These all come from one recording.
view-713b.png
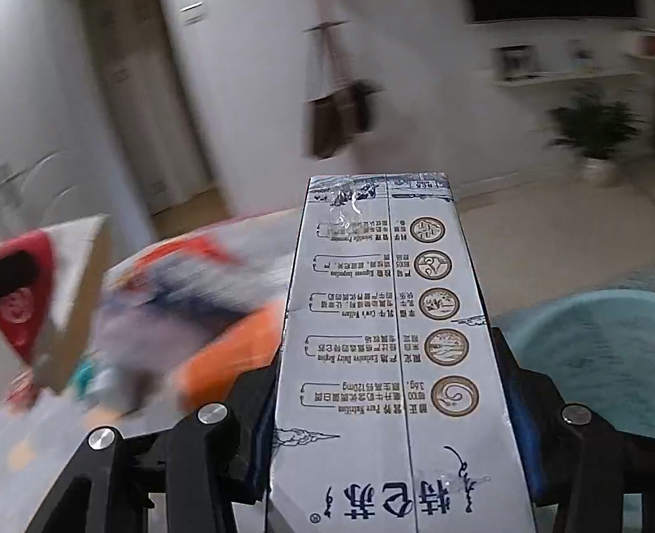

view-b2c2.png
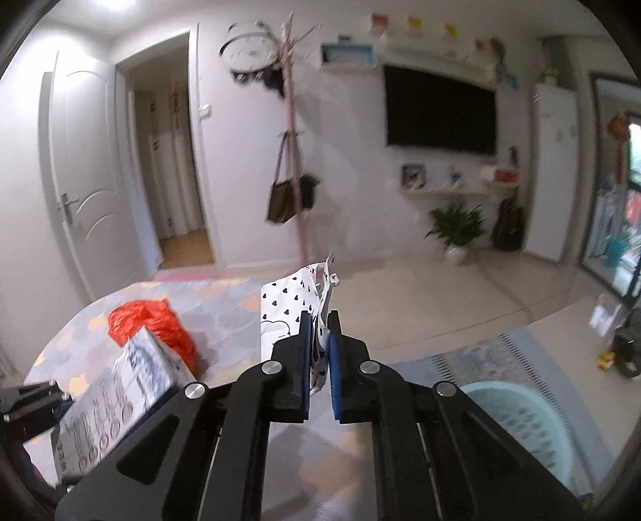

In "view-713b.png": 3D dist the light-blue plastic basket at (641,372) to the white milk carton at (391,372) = 1.5 ft.
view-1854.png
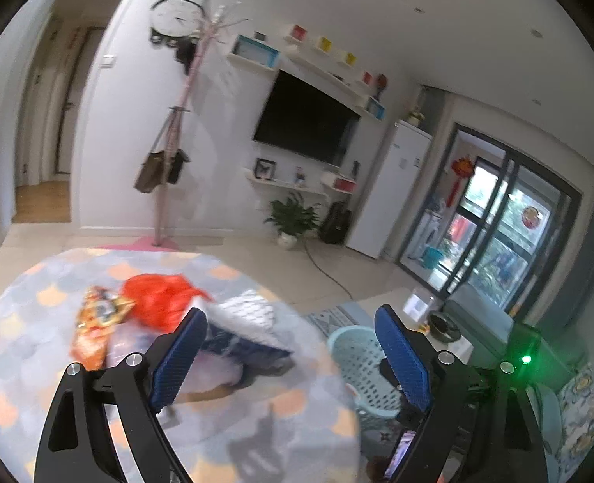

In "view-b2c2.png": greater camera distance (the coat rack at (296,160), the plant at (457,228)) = The plant.
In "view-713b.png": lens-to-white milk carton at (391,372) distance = 0.3 ft.
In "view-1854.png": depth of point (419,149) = 7.6 ft.
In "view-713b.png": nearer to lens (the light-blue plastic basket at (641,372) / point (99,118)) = The light-blue plastic basket at (641,372).
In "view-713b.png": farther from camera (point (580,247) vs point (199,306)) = Point (580,247).
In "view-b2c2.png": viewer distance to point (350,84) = 4.4 ft.
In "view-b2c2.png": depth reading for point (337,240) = 6.1 ft.
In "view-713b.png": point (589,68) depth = 4.9 ft.
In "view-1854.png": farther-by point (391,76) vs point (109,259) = 5.9 ft.
